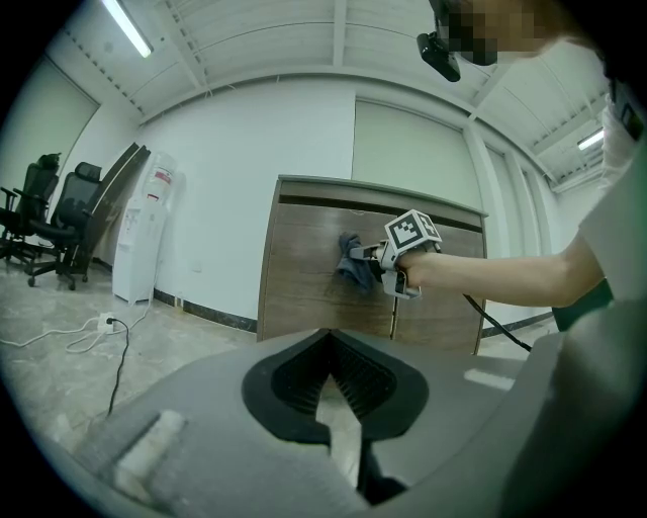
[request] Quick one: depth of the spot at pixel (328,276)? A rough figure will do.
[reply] 0.40 metres.
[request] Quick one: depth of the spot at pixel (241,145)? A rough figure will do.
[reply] 1.04 metres.
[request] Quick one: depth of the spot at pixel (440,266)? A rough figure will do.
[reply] 0.23 metres.
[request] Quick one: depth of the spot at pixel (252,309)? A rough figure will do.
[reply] 0.91 metres.
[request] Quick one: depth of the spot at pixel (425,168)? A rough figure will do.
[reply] 1.18 metres.
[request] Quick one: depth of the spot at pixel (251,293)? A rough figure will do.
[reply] 0.92 metres.
